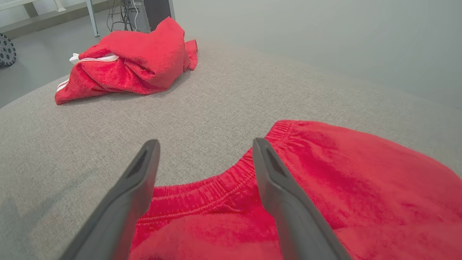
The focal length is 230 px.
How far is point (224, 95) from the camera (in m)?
0.32
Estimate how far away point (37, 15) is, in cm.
223.0
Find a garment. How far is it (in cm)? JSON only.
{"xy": [135, 63], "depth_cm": 32.3}
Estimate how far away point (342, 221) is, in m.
0.15
